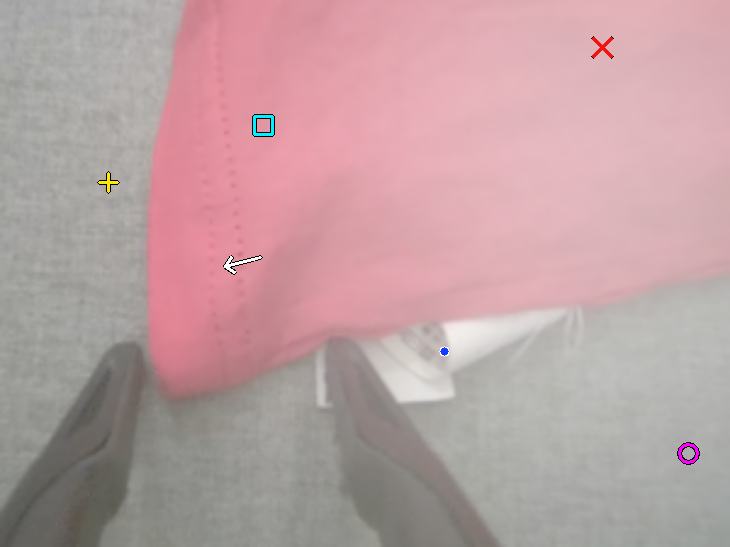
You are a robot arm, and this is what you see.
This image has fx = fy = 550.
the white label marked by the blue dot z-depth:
11.2 cm.
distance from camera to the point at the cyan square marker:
10.8 cm.
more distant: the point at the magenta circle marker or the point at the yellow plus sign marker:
The point at the magenta circle marker.
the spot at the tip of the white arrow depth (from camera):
9.7 cm.
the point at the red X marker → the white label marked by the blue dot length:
7.3 cm.
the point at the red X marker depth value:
12.9 cm.
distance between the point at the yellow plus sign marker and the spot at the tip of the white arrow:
3.1 cm.
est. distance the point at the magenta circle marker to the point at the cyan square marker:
10.7 cm.
